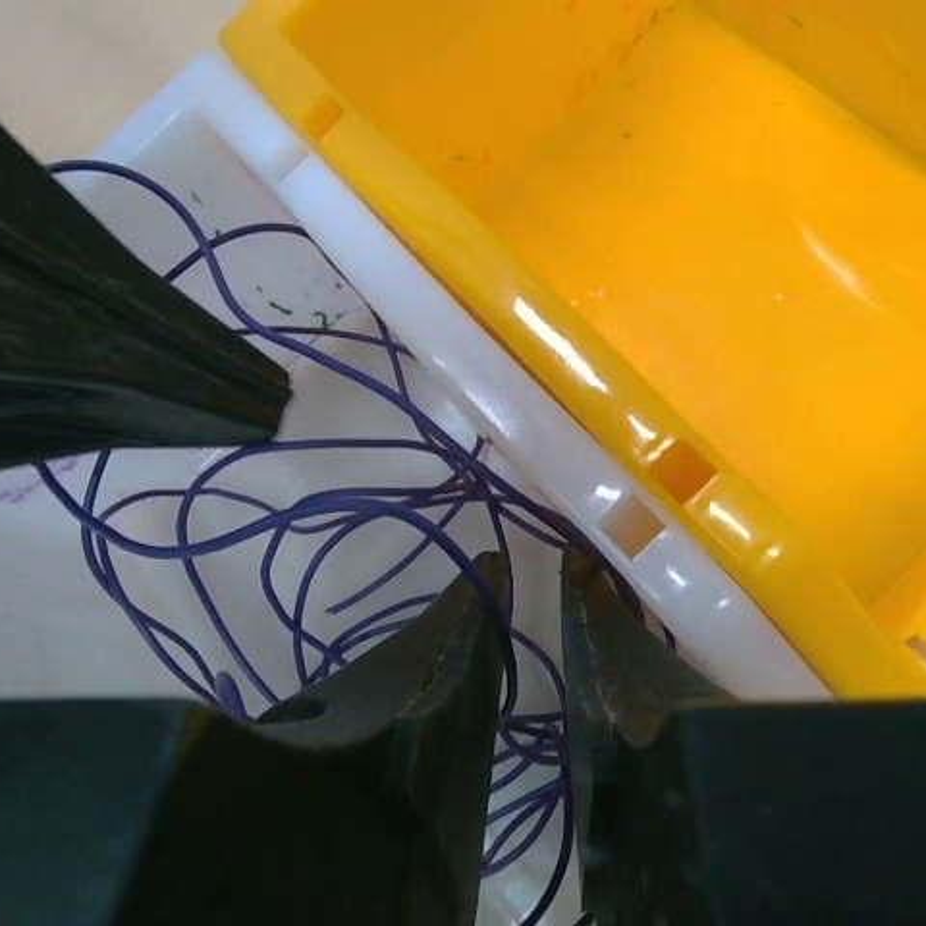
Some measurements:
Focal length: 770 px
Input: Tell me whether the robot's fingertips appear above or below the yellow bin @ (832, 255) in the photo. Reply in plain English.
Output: The robot's fingertips appear below the yellow bin @ (832, 255) in the photo.
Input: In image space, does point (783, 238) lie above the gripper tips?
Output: Yes.
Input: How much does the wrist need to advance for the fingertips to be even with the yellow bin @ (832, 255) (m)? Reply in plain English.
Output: Projected onto the approach axis, the distance from the fingertips to the yellow bin @ (832, 255) comes to 0.074m.
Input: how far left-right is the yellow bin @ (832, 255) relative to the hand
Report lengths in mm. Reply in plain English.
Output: The lateral shift required before the jaws line up with the yellow bin @ (832, 255) is 71mm right.
